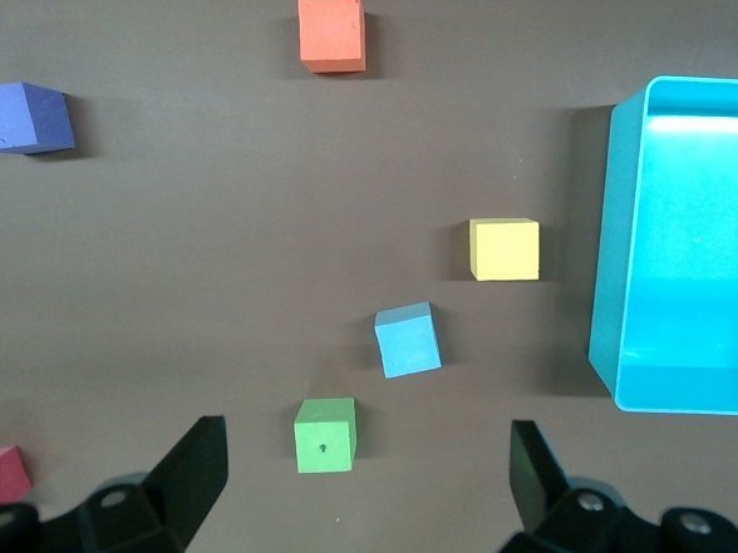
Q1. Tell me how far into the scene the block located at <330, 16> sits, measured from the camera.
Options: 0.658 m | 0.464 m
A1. 0.464 m

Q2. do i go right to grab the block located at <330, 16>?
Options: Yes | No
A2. No

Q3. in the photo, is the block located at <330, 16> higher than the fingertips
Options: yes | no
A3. yes

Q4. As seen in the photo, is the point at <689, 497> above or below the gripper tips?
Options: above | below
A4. below

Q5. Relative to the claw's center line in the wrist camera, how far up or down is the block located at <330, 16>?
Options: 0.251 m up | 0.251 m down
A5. 0.251 m up

